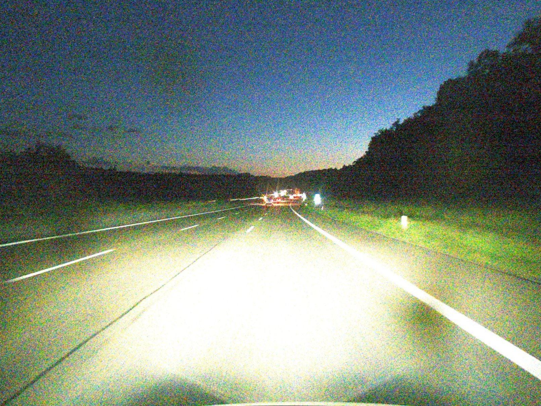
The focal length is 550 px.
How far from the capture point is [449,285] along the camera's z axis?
10.7 m

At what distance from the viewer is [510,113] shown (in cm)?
4513

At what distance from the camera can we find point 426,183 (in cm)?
4517

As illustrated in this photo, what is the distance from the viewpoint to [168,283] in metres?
10.5

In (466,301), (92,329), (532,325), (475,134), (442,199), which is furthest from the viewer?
(475,134)

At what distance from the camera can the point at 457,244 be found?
18.3m

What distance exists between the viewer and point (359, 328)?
6882mm

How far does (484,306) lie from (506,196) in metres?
17.3

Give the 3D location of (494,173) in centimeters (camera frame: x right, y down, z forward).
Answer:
(1284, -162, 3093)

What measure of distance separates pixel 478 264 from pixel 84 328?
1136 cm

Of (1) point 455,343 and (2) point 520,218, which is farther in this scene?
(2) point 520,218

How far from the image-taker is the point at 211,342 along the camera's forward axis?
6105 millimetres

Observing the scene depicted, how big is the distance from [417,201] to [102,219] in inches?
842

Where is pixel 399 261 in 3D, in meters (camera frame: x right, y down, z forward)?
(3.57, 1.55, 15.07)

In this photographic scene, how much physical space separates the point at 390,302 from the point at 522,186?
1814cm

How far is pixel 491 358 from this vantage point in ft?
18.3

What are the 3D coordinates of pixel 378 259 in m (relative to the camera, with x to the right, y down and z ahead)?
(3.11, 1.54, 15.67)

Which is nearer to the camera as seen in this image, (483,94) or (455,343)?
(455,343)

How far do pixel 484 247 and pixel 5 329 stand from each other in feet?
45.7

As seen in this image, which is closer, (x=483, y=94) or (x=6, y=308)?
(x=6, y=308)

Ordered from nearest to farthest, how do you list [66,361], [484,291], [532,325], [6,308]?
[66,361]
[532,325]
[6,308]
[484,291]

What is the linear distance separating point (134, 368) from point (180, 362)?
1.55 ft

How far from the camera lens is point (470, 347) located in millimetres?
6015
